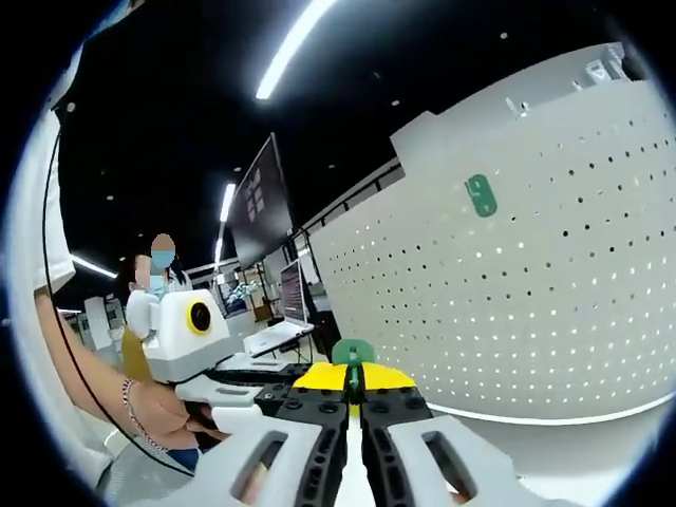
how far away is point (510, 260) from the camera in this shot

Approximately 7.4 inches.

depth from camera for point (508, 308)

Approximately 7.7 inches.

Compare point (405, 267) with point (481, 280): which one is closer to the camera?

Point (481, 280).

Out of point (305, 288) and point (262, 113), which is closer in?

Point (305, 288).

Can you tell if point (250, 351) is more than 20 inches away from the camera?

Yes.

